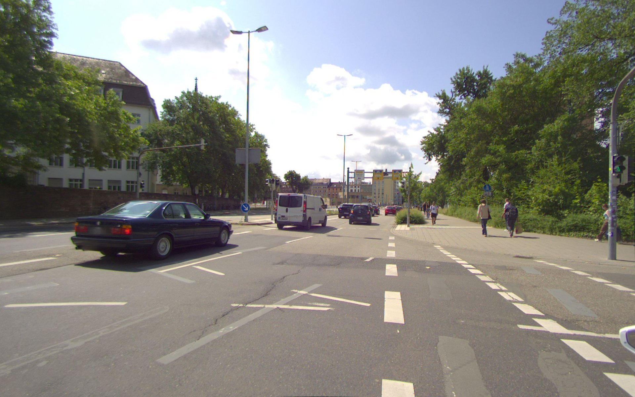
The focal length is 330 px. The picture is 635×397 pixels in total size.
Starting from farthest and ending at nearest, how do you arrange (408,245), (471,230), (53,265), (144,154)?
(144,154) > (471,230) > (408,245) > (53,265)

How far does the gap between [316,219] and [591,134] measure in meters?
22.5

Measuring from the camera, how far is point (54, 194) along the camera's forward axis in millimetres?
25341

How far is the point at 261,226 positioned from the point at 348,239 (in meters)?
6.44

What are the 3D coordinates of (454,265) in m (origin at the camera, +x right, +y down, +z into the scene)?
(3.24, 1.48, 7.82)

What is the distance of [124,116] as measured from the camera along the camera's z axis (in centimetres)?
2605

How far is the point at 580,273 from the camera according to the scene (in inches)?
279

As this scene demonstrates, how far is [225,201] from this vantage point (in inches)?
2440

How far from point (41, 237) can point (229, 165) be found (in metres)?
36.3

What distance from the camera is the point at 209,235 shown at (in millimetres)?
9898

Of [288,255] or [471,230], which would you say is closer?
[288,255]

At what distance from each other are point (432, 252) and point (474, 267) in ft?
7.82

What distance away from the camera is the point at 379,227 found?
788 inches

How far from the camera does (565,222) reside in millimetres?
16049

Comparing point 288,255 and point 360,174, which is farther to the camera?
point 360,174

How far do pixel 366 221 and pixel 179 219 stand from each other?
1755 cm

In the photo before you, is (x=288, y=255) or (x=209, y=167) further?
(x=209, y=167)

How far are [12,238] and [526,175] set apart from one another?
25986 millimetres

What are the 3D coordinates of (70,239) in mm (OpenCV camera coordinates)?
(-5113, 762, 6674)

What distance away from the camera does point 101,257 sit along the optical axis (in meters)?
7.75

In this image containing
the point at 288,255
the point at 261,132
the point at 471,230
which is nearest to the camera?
the point at 288,255

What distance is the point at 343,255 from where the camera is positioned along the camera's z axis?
8.92 metres

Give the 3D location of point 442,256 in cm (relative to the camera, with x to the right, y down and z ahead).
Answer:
(343, 151, 915)
